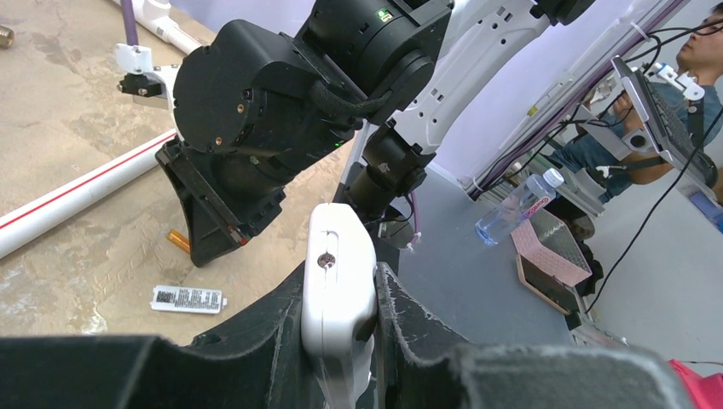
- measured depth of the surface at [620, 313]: 217.4 centimeters
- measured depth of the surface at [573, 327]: 68.5 centimeters
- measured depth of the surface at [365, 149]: 48.8 centimeters
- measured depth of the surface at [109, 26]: 51.5 centimeters
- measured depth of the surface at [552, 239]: 81.4 centimeters
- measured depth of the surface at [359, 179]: 53.1 centimeters
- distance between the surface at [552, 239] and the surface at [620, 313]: 184.0 centimeters
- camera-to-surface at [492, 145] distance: 79.6 centimeters
